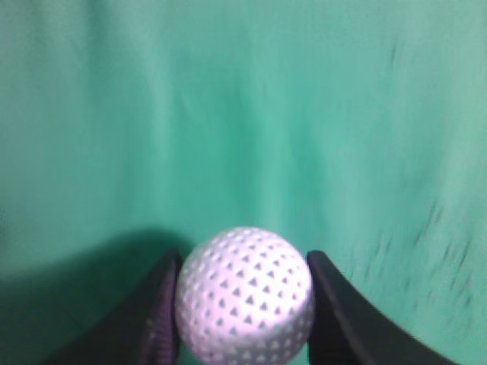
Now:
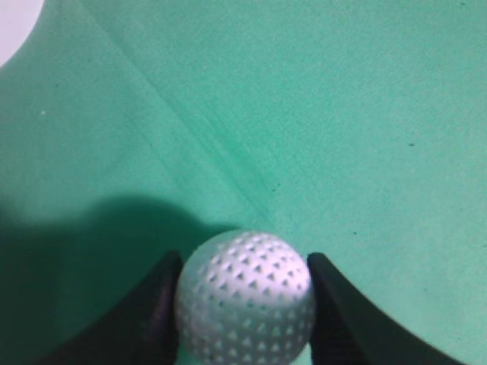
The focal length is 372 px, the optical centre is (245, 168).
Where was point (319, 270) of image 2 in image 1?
on the gripper
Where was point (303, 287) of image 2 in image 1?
moved
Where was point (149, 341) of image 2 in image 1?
on the gripper
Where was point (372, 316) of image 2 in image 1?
on the gripper
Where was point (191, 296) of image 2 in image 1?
moved
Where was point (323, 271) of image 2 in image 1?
on the gripper
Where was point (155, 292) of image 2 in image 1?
on the gripper
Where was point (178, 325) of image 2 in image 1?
on the gripper
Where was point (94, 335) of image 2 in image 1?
on the gripper
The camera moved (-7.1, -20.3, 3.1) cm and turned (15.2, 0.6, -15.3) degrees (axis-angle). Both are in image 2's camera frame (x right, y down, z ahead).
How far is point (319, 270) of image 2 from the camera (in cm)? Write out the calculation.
In image 1: it moves with the camera, so can't triangulate
Depth by eye ≈ 10.0 cm
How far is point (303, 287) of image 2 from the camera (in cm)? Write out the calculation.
In image 1: it moved, so can't triangulate
Depth by eye ≈ 10.2 cm
